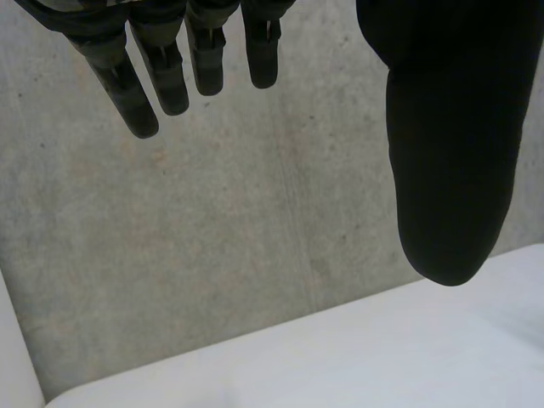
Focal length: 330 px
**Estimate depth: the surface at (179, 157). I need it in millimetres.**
The surface at (179, 157) sits 657 mm from the camera.

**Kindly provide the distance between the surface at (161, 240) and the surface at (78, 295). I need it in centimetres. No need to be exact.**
A straight line from the surface at (161, 240) to the surface at (78, 295) would be 19 cm long.

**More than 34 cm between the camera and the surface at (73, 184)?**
yes

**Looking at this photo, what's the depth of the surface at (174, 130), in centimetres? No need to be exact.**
Looking through the camera, the surface at (174, 130) is about 65 cm away.

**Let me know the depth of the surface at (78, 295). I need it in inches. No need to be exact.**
The camera is separated from the surface at (78, 295) by 25 in.

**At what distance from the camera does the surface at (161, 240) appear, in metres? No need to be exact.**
The distance between the lens and the surface at (161, 240) is 0.66 m.

